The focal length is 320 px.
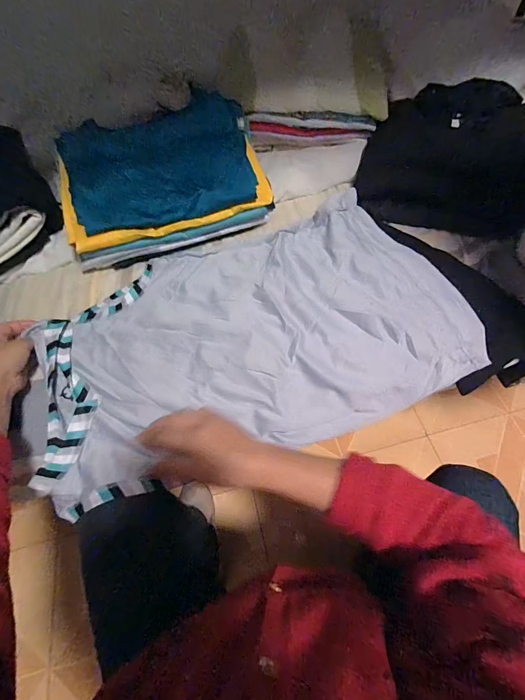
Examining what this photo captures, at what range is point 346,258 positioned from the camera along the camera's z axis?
561 mm

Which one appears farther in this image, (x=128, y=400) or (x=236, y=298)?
(x=236, y=298)

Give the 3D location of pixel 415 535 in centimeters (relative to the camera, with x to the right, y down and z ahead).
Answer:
(13.8, 16.7, 28.4)

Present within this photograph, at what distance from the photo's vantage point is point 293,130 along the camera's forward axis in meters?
0.665

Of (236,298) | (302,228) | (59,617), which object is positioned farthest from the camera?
(59,617)

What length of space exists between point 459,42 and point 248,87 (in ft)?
1.523

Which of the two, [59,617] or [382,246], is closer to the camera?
[382,246]

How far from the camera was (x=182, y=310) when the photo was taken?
52.0 cm

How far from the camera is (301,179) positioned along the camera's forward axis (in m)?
0.669

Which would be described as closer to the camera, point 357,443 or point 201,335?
point 201,335

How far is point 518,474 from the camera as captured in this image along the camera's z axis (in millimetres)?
810

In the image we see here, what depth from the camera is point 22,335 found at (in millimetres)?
478

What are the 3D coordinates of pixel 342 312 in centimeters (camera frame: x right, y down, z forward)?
(13.0, -6.0, 51.0)

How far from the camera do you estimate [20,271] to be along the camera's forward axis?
59.0 centimetres

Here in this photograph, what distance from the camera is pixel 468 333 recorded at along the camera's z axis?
1.562ft

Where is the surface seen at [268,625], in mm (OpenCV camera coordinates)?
(4, 209, 240)

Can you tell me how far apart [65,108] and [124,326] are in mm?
521

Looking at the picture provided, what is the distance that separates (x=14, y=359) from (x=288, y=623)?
0.444m

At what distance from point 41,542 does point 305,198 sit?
99.0cm

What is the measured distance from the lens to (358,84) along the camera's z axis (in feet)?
2.043

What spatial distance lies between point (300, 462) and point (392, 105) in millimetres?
774

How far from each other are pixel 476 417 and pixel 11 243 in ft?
3.742

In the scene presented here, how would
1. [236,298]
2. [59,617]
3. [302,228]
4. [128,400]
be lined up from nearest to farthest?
1. [128,400]
2. [236,298]
3. [302,228]
4. [59,617]
